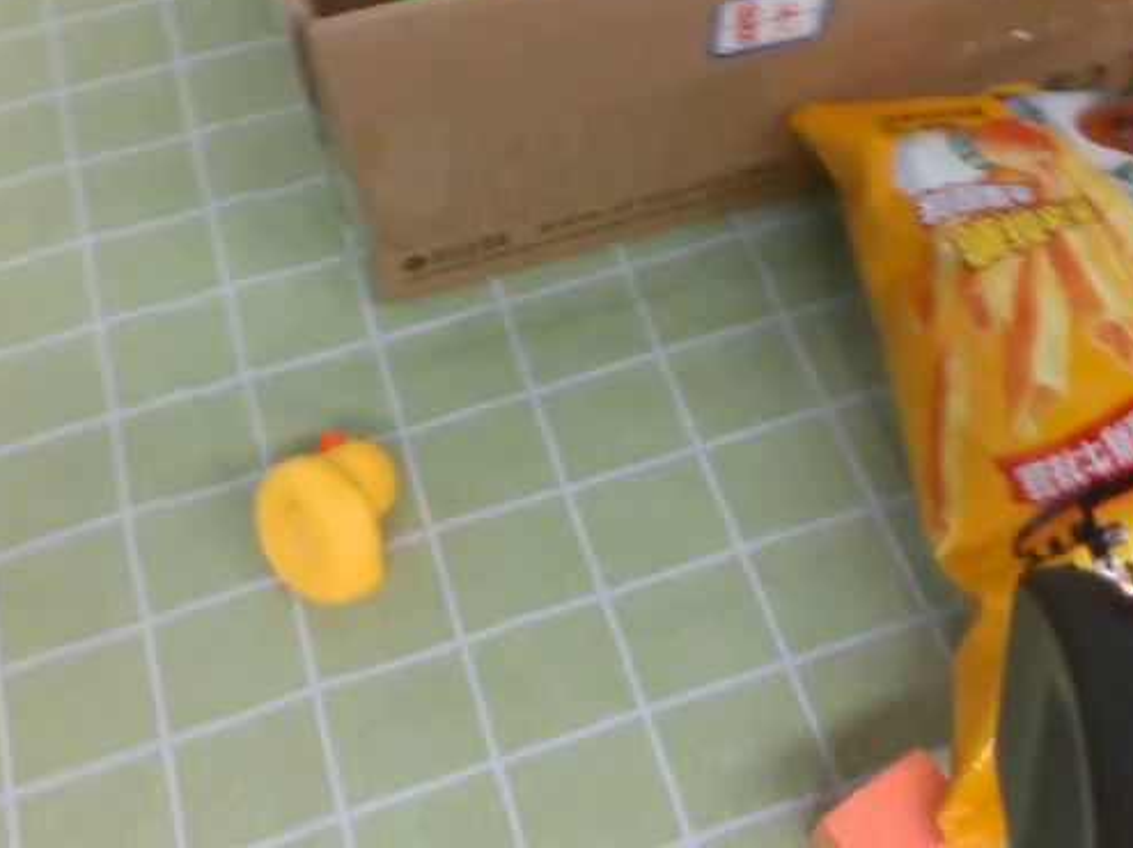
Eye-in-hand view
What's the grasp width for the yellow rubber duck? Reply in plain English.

4.1 cm wide.

